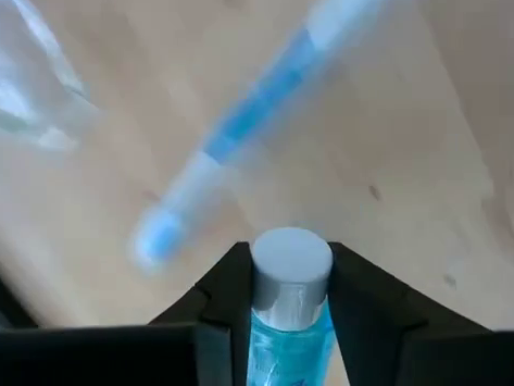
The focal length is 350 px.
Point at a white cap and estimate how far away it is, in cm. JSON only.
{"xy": [292, 254], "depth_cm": 9.4}
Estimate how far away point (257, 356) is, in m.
0.11
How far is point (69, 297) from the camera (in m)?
0.24
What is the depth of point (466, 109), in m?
0.11
